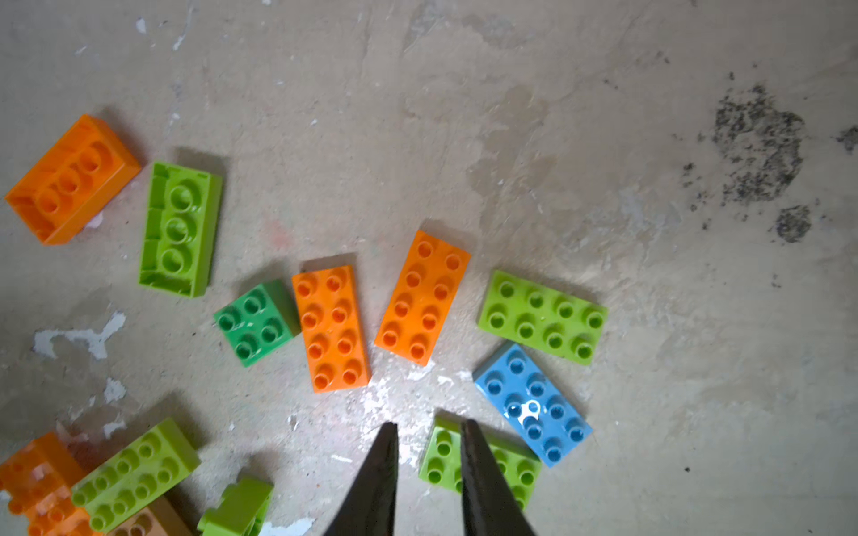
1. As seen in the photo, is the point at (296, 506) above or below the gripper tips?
below
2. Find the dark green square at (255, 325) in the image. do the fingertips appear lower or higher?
lower
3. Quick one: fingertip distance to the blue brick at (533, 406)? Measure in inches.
3.8
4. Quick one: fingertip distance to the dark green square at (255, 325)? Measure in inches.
4.4
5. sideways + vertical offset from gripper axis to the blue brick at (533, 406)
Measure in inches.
right: 2.3, down: 2.1
